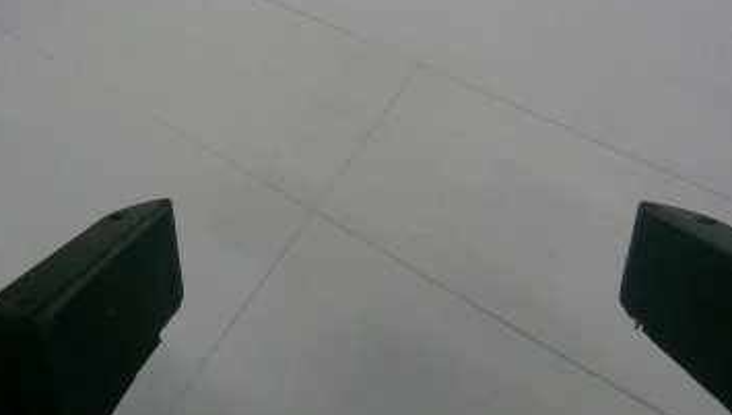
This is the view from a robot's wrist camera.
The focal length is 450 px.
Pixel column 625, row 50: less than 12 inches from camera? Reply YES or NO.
YES

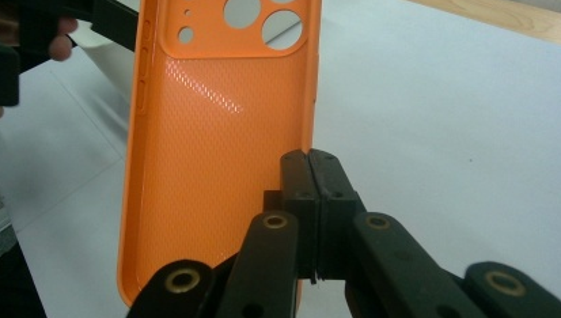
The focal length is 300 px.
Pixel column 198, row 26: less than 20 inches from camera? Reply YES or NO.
YES

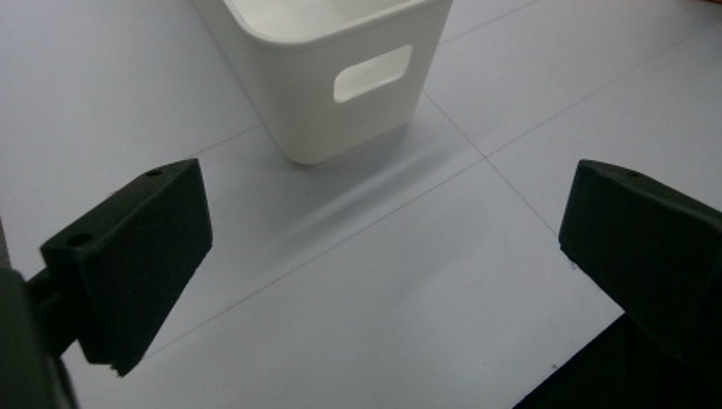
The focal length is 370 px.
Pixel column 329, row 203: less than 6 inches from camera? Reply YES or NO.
NO

